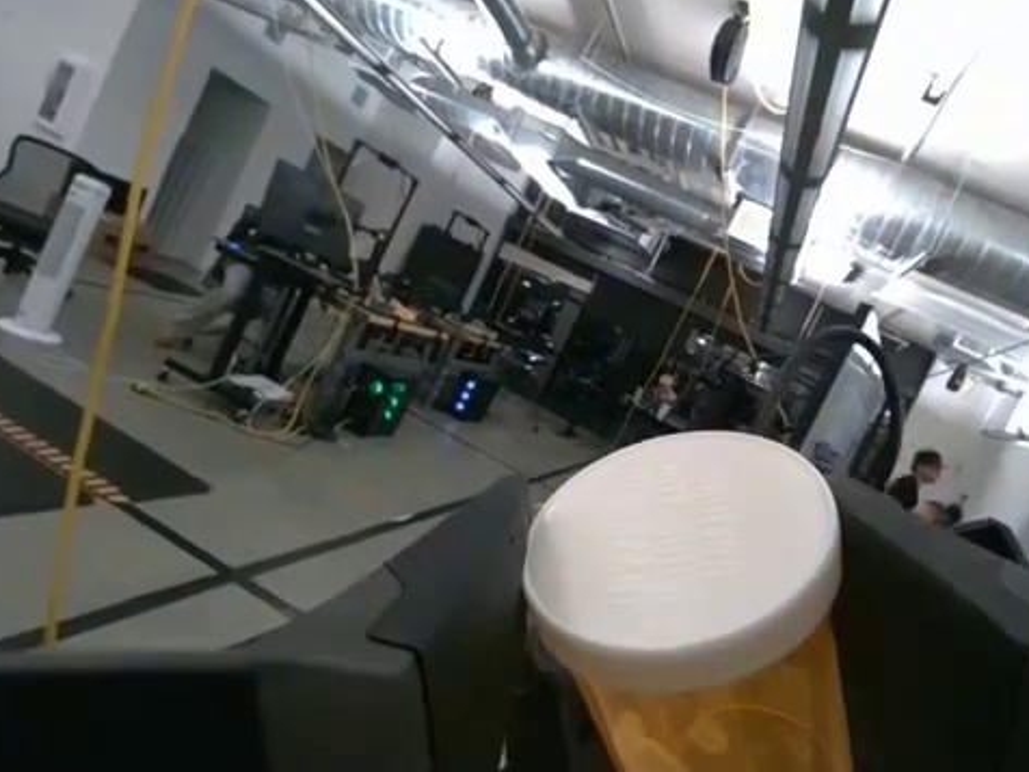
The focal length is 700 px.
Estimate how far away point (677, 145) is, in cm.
472.5
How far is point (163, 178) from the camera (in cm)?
585.9
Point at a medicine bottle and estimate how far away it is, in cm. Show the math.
Location: (686, 641)
Opposite edges: (529, 614), (836, 597)
Apparent size = sqrt((836 - 529)^2 + (614 - 597)^2) = 307 px
Real size: about 3.8 cm
Distance from the camera = focal length * real size / apparent size = 700 * 3.8 / 307 = 8.7 cm
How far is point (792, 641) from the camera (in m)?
0.081
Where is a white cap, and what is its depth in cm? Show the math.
Location: (686, 561)
Opposite edges: (526, 562), (837, 562)
Apparent size = 837 - 526 = 311 px
Real size: about 4.0 cm
Distance from the camera = focal length * real size / apparent size = 700 * 4.0 / 311 = 9.0 cm
